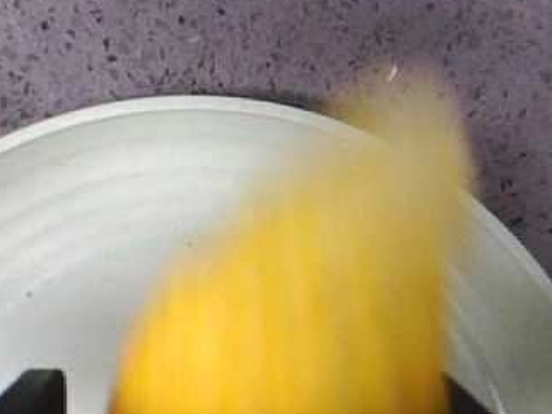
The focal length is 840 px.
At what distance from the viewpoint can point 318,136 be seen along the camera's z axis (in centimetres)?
19.8

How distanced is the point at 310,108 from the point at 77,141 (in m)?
0.06

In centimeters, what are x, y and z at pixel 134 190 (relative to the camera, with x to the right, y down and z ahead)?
(-3.4, -0.4, 20.0)

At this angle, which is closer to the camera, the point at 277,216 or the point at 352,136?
the point at 277,216

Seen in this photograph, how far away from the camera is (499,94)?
9.21 inches

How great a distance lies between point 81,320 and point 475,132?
115mm

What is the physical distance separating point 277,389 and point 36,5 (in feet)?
0.49

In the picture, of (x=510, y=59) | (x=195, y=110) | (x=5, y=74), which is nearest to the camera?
(x=195, y=110)

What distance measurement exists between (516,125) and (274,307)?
14.7 cm

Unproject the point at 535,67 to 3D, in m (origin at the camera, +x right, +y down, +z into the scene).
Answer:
(0.071, -0.038, 0.237)

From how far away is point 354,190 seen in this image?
0.397 ft

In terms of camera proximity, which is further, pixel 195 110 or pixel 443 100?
pixel 443 100

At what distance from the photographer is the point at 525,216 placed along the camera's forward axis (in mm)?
232

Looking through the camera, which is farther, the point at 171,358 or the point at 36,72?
the point at 36,72

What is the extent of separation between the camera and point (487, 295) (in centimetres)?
20.3

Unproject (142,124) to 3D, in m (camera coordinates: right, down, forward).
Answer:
(-0.031, -0.019, 0.193)

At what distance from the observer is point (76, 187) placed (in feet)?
0.65

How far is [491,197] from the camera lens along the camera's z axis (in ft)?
0.75

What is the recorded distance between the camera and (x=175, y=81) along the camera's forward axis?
21.8 cm

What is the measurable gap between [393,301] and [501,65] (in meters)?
0.14

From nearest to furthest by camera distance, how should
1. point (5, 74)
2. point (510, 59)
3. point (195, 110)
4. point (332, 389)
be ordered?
point (332, 389)
point (195, 110)
point (5, 74)
point (510, 59)

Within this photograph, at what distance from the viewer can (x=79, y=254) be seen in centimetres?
20.3
